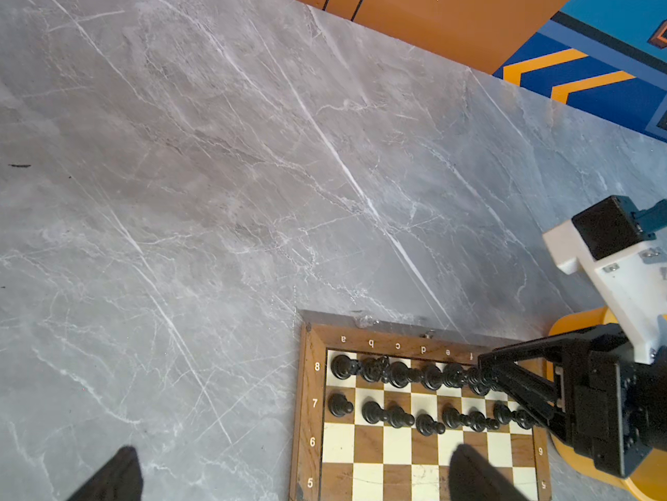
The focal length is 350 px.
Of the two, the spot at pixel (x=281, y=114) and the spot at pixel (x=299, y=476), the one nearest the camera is the spot at pixel (x=299, y=476).
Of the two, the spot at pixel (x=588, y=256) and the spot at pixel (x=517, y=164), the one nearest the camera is the spot at pixel (x=588, y=256).
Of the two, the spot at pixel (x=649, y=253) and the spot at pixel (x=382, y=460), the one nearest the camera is the spot at pixel (x=649, y=253).
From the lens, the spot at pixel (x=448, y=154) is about 41.1 cm away.
